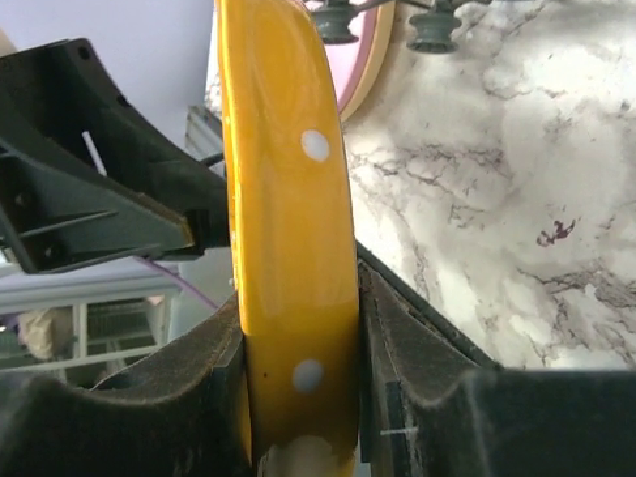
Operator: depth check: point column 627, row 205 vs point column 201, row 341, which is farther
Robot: Point column 627, row 205 lies farther out.
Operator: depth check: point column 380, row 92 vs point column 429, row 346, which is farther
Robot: Point column 380, row 92 lies farther out.
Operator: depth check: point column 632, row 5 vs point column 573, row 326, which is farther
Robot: Point column 573, row 326 lies farther out.
